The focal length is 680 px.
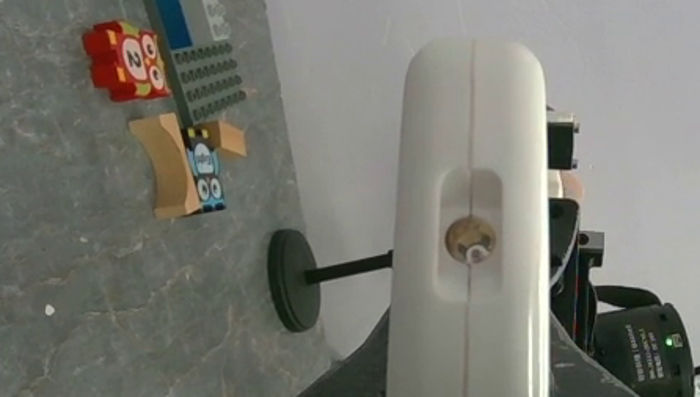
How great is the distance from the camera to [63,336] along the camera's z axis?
16.64 inches

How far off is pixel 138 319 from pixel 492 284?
1.520 feet

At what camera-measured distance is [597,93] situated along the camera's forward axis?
838 mm

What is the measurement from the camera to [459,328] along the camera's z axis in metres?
0.065

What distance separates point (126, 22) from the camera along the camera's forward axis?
1.821 ft

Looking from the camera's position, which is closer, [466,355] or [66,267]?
[466,355]

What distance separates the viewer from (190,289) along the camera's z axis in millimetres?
569

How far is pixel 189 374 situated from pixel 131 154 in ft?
0.559

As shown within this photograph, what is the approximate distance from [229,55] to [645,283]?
0.567 meters

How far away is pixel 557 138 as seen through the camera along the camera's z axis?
0.315m

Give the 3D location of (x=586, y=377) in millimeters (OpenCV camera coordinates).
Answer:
(33, 25, 90)

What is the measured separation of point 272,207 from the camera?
77.2 centimetres

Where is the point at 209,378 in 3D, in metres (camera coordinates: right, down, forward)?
(-0.109, 0.146, 0.570)

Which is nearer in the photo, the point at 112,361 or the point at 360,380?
the point at 360,380

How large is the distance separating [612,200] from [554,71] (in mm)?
184

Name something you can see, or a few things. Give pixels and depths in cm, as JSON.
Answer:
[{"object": "remote control", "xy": [468, 291], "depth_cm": 6.6}]

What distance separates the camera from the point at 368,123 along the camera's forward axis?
911 millimetres

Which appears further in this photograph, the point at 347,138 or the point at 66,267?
the point at 347,138
